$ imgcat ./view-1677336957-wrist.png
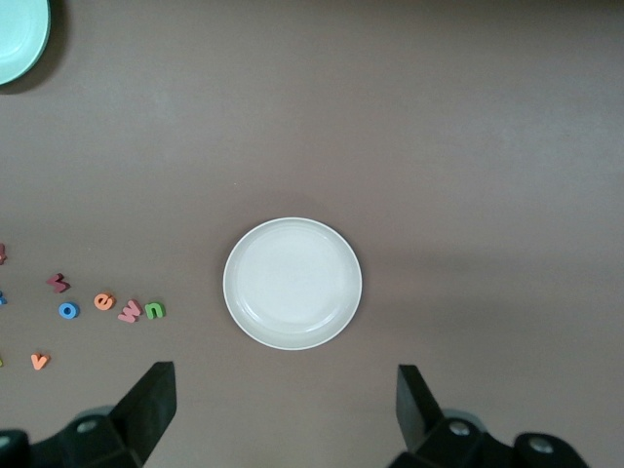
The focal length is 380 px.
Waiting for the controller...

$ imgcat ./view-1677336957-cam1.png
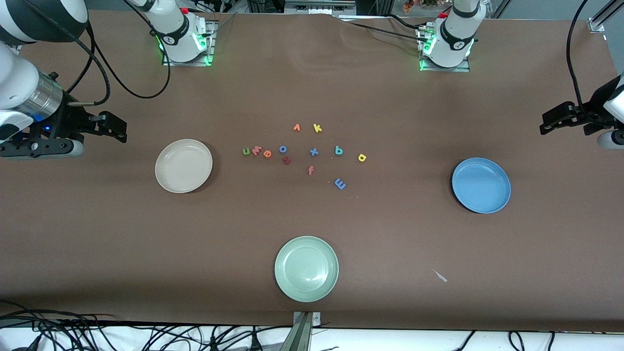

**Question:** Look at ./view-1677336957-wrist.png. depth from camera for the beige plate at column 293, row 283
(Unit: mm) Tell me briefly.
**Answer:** About 563 millimeters.

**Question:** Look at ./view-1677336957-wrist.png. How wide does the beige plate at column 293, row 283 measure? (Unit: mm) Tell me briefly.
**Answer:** Approximately 201 millimeters.

